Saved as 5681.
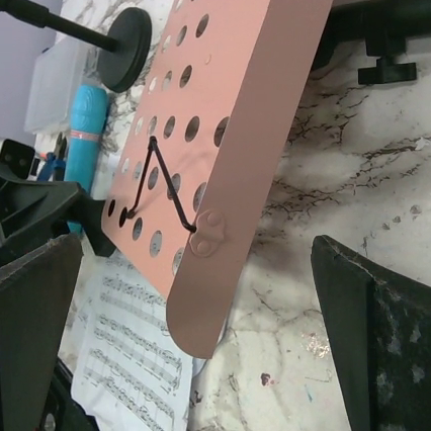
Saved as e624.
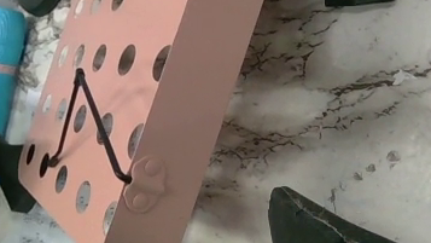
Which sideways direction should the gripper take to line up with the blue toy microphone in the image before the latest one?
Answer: left
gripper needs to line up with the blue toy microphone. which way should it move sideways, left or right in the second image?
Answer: left
